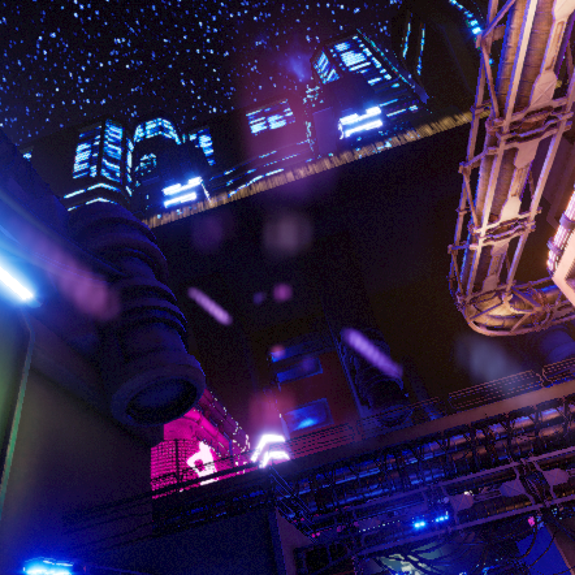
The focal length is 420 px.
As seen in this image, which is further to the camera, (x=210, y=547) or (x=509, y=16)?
(x=509, y=16)

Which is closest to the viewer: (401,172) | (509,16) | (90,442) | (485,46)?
(90,442)

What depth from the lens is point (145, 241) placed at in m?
14.1

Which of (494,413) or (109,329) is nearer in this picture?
(109,329)

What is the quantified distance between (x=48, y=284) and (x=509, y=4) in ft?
50.9

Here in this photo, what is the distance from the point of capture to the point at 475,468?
22.7 metres

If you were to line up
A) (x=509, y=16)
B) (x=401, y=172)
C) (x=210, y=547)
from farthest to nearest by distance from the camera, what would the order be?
1. (x=401, y=172)
2. (x=509, y=16)
3. (x=210, y=547)

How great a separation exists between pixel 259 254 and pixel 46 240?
6370 cm

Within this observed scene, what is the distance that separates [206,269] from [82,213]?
62.8 meters

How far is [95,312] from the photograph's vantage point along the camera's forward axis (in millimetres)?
12266

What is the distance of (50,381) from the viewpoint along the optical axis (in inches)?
406

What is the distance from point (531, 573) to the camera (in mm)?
26500

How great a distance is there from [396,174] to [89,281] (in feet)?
238

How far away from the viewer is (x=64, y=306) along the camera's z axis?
1182 cm

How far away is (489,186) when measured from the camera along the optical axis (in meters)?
17.1

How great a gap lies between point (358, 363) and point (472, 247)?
47.3m

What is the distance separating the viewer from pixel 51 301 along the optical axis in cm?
1209

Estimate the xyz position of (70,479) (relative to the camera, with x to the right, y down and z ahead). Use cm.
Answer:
(-535, 476, 975)

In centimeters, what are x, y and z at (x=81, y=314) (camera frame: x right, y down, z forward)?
(-577, 79, 1147)

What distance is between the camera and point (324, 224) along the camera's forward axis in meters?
76.3

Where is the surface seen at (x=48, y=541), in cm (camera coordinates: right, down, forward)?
(-516, 550, 838)

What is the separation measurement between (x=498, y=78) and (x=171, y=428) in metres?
37.9

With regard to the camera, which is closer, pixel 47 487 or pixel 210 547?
pixel 210 547
